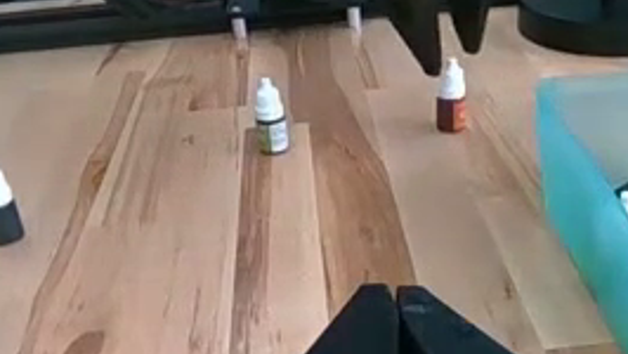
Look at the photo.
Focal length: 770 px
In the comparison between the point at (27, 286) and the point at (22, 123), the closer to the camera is the point at (27, 286).
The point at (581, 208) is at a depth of 0.341m.
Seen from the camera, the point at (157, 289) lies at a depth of 0.378m.
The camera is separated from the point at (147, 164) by 0.503m.
